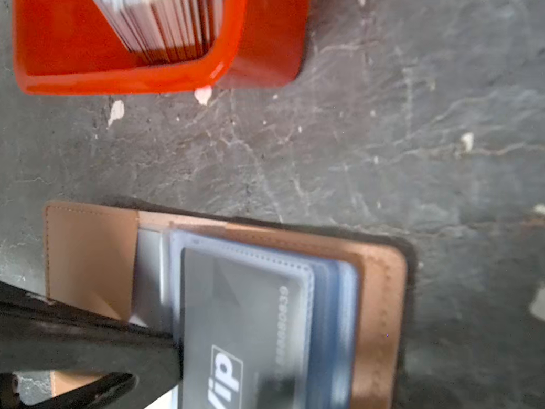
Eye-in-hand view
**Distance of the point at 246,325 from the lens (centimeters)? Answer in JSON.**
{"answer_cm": 10.4}

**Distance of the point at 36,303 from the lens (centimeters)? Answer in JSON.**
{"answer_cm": 11.6}

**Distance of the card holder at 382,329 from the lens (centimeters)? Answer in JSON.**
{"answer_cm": 9.0}

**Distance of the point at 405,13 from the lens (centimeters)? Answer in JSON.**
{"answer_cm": 9.0}

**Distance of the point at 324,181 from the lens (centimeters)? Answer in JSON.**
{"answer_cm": 10.1}

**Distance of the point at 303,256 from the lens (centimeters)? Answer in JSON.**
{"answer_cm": 9.7}

